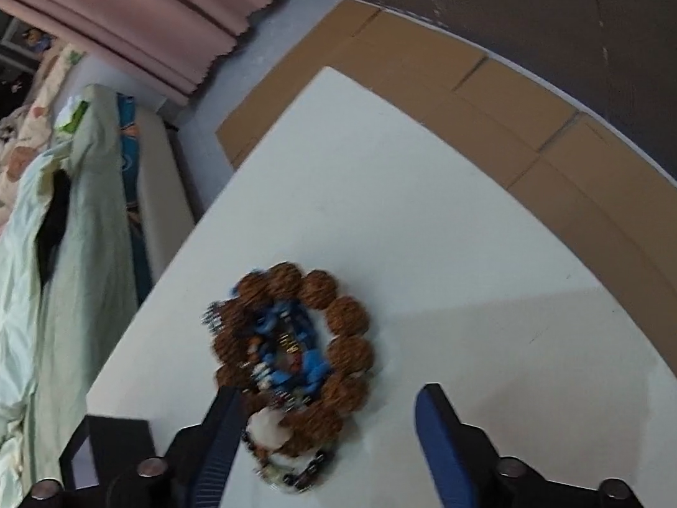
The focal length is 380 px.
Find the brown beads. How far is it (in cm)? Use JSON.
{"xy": [350, 316], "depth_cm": 17.2}
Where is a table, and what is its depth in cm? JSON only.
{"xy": [506, 304], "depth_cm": 14.1}
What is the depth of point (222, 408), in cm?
10.2
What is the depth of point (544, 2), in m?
0.365
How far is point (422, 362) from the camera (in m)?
0.161
